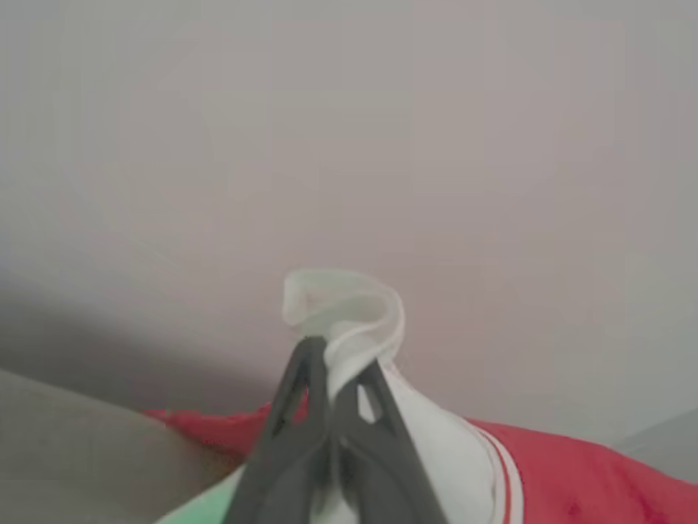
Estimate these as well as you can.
Question: Order point column 80, row 7 and point column 119, row 289 by distance to the camera: which is closest? Answer in a sentence.
Answer: Checking point column 80, row 7 against point column 119, row 289, the one with less depth is point column 80, row 7.

Question: Please tell me whether point column 61, row 241 or point column 208, row 341 is farther from the camera. Answer in a sentence.
Answer: Between point column 208, row 341 and point column 61, row 241, the one that lies farther from the camera is point column 208, row 341.

Question: How far is point column 220, row 343 from me, looking through this camera? In centimeters, please. Answer in a sentence.
Answer: The distance between the lens and point column 220, row 343 is 45.2 cm.

